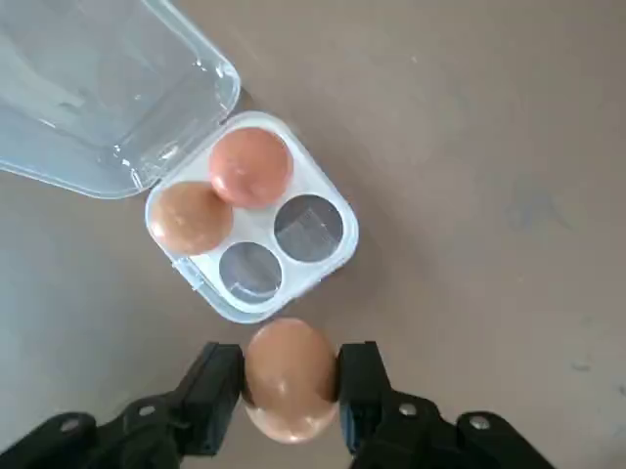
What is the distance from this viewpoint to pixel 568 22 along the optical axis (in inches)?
8.26

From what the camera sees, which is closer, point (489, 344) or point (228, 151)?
point (228, 151)

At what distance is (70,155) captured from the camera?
0.189 meters

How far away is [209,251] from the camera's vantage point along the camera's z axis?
230 millimetres

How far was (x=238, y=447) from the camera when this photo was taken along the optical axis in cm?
30.0

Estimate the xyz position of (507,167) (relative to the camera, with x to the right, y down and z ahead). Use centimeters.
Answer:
(11.8, -4.4, 23.1)

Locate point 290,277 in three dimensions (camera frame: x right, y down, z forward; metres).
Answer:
(-0.015, 0.024, 0.228)

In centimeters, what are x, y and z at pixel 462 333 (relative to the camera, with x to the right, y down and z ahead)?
(10.1, 6.6, 26.2)

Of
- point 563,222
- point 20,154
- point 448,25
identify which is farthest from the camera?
point 563,222

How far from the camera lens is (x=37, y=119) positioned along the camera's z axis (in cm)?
17.3

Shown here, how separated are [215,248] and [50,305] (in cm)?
15.2

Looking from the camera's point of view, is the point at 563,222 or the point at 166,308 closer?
the point at 563,222

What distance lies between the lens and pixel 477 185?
0.235 m

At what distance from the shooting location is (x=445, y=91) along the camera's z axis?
223 millimetres

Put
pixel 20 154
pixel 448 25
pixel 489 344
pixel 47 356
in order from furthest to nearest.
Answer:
pixel 47 356 → pixel 489 344 → pixel 448 25 → pixel 20 154

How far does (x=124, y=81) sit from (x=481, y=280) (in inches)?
9.45

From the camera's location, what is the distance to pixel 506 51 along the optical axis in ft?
0.707

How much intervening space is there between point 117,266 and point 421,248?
21.1 centimetres

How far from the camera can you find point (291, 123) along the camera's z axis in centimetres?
23.4

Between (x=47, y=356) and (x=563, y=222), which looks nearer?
(x=563, y=222)

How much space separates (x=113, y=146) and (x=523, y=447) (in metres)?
0.223

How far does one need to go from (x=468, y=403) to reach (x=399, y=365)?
0.193ft

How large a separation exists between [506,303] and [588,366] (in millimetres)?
77
